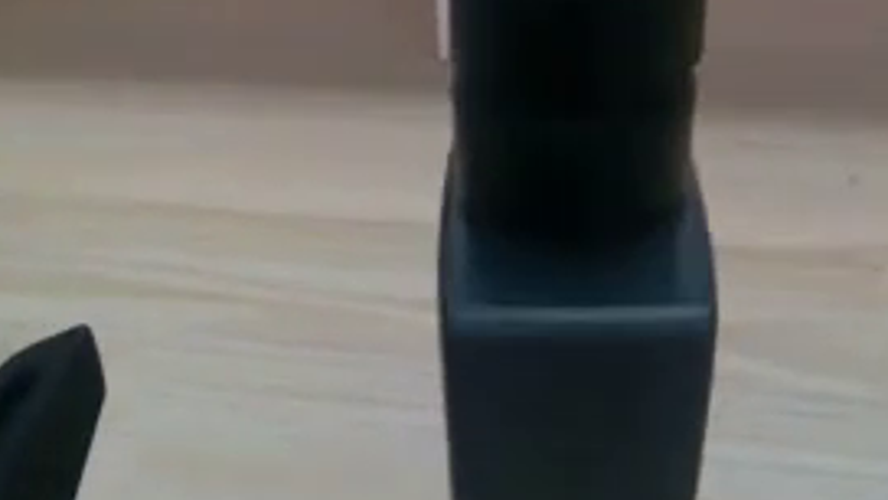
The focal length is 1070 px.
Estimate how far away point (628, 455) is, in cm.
13.2
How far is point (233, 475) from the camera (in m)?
0.254
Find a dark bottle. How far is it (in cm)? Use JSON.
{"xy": [572, 223], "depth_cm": 12.1}
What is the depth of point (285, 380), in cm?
27.8
